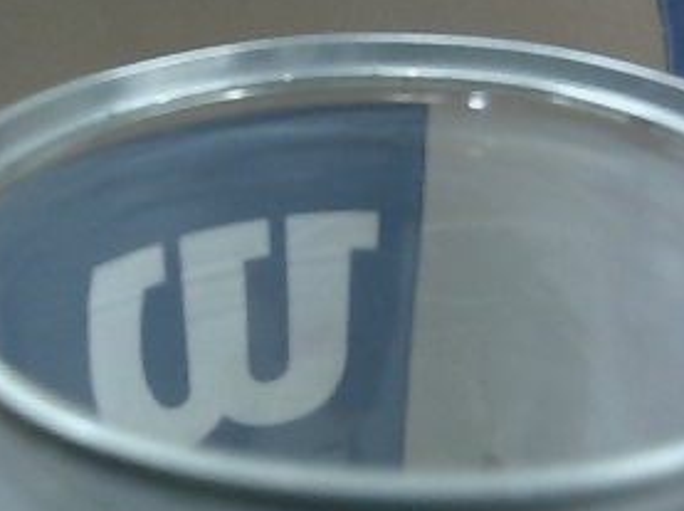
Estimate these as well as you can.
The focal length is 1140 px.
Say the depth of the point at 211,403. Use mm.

Approx. 188 millimetres

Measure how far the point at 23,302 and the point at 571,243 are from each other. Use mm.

Approx. 98 millimetres

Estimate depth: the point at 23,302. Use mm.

Approx. 191 millimetres

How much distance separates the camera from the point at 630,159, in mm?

Approx. 221 millimetres

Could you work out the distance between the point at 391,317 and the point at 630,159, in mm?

Approx. 59 millimetres

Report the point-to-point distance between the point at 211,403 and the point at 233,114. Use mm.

Approx. 51 millimetres

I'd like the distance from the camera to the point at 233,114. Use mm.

Approx. 201 millimetres

